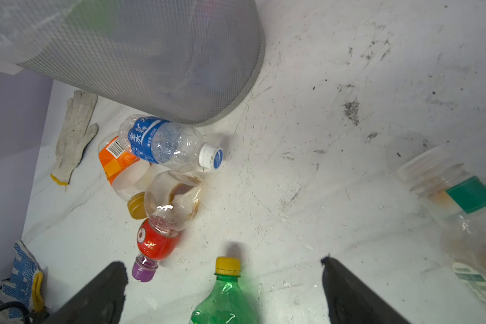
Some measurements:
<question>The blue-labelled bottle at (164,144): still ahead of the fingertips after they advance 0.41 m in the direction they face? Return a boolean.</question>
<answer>false</answer>
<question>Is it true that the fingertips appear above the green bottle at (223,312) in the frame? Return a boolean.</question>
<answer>True.</answer>
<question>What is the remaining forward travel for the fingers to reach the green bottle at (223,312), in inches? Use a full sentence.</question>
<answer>The fingertips would draw level with the green bottle at (223,312) after a forward move of 2.6 in.</answer>
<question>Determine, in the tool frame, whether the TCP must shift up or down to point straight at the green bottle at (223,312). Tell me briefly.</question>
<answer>It's down.</answer>
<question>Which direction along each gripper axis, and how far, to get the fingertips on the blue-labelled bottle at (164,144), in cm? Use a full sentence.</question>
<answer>The gripper should go 7.3 cm left, 3.4 cm down and 19.8 cm forward.</answer>
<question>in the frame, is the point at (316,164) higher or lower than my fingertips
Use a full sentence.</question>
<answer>In the frame, the point at (316,164) appears higher than the fingertips.</answer>
